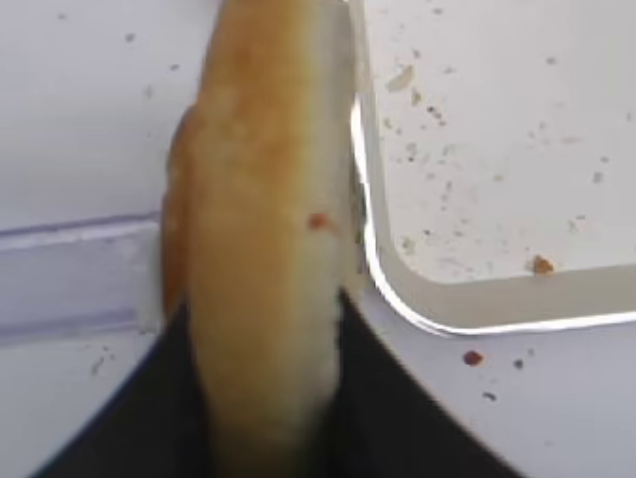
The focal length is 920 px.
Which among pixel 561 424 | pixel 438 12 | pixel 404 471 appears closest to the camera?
pixel 404 471

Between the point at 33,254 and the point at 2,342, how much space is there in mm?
30

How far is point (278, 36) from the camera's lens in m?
0.09

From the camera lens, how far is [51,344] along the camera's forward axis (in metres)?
0.29

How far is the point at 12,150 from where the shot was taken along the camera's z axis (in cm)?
27.9

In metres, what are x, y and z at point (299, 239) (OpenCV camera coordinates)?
(-0.002, 0.000, 0.087)

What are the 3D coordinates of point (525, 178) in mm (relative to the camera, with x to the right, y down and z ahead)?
(65, -19, 293)

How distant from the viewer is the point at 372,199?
0.943 ft

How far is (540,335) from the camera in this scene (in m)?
0.30

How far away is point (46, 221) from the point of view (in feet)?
0.93

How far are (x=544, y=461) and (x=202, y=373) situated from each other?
241 mm

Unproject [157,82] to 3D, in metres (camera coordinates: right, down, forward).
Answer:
(-0.049, -0.048, 0.279)

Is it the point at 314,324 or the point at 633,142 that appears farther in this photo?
the point at 633,142

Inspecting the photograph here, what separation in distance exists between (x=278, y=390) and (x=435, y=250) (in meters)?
0.21

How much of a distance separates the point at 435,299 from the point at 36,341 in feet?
0.41

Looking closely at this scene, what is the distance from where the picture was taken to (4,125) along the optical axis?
0.28 metres

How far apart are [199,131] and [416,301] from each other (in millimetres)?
197

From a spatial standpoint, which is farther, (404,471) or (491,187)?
(491,187)

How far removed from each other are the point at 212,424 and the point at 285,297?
0.01m

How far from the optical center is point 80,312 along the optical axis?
289 mm

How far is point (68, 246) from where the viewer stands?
28.5 centimetres

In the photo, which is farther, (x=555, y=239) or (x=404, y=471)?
(x=555, y=239)

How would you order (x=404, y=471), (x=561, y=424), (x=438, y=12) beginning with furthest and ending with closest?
(x=561, y=424), (x=438, y=12), (x=404, y=471)
